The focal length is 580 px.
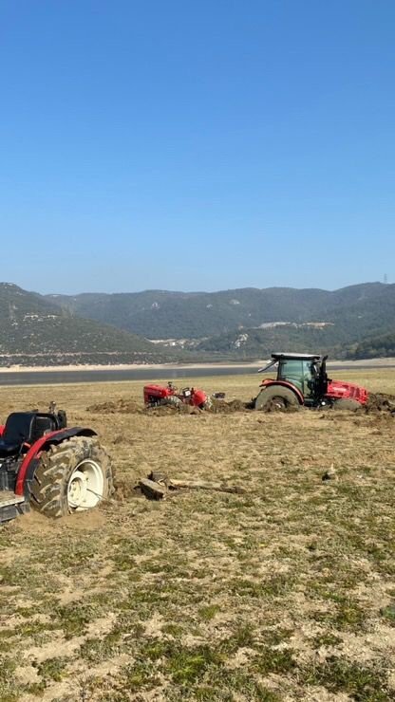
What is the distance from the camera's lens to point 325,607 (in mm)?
4926

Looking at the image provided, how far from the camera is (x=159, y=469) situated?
10.9m

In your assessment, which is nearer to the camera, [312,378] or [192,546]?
[192,546]

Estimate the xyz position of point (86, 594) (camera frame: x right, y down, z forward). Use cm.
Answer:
(-99, 218, 521)

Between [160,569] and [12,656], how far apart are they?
1.93m

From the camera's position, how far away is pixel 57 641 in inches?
171

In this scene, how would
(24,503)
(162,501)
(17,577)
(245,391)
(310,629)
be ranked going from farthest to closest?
(245,391) → (162,501) → (24,503) → (17,577) → (310,629)

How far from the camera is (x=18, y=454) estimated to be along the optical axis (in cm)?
748

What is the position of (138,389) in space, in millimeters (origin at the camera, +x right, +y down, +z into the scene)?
(-4018, 2604, 39375)

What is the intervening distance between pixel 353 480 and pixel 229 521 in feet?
10.2

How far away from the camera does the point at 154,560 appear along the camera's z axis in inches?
239

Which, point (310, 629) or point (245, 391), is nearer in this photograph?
point (310, 629)

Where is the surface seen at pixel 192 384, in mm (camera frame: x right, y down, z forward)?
(-434, 2802, 48344)

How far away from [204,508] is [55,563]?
8.53ft

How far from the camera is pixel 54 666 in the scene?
3.97 metres

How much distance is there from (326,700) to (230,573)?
2.10m

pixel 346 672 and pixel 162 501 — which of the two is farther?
pixel 162 501

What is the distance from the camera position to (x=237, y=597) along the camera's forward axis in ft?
16.8

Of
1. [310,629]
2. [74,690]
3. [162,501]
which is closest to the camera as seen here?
[74,690]

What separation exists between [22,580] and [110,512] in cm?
232

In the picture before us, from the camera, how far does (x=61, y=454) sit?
723cm

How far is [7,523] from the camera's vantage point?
22.4 ft

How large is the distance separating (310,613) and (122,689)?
1784 mm
